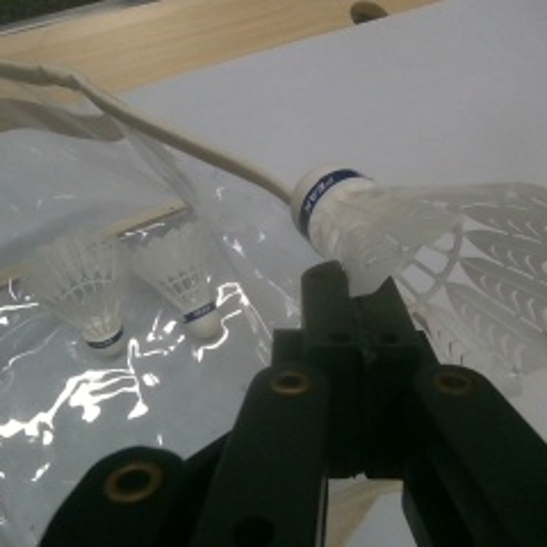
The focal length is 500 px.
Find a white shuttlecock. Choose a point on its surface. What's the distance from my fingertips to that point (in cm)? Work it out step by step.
Where the fingertips would meet: at (336, 306), depth ≈ 11.4 cm
White shuttlecock: at (74, 279), depth ≈ 30.3 cm
Forward = object depth - fingertip depth = 30.3 - 11.4 = 18.9 cm
Right of the fingertips ≈ -14.5 cm
Down from the fingertips ≈ -0.4 cm
Total distance = √(forward² + right² + down²) = √(18.9² + (-14.5)² + (-0.4)²) = 23.8 cm
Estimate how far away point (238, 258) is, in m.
0.396
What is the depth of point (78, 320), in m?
0.299
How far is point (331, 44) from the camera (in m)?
0.499
